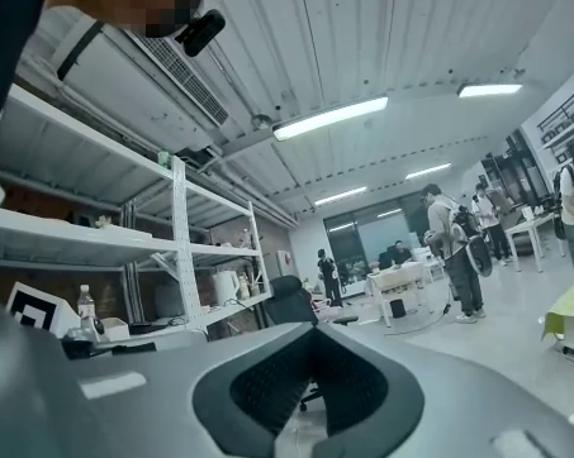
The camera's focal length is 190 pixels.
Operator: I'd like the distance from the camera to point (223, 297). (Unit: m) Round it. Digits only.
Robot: 1.3
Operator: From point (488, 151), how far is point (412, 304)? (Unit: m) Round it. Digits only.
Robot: 4.2
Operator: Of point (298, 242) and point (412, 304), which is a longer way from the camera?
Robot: point (298, 242)
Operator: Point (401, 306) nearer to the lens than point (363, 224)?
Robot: Yes.
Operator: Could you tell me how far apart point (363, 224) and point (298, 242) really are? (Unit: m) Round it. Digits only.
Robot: 1.7
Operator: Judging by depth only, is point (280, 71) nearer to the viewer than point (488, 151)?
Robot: Yes.
